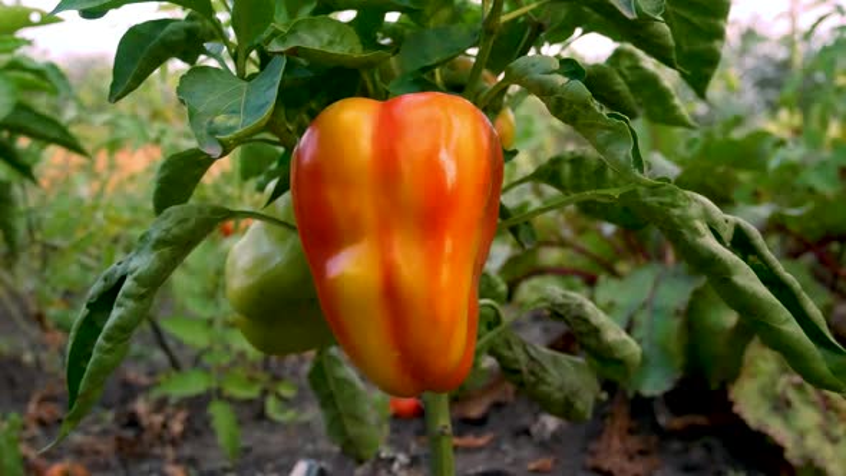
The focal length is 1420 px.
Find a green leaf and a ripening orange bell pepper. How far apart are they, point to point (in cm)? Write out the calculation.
Green leaf: pixel (128, 303), depth ≈ 46.3 cm
Ripening orange bell pepper: pixel (400, 232), depth ≈ 46.1 cm
Gap in the image plane ≈ 9.2 cm
Depth gap = 46.3 - 46.1 = 0.2 cm
Total distance = √(gap in the image plane² + depth gap²) = √(9.2² + 0.2²) = 9.2 cm
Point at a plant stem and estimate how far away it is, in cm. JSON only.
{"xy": [568, 201], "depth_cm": 50.0}
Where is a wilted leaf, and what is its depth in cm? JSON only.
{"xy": [347, 406], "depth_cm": 63.3}
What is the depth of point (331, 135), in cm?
46.2
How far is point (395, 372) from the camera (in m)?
0.47
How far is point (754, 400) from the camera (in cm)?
72.8
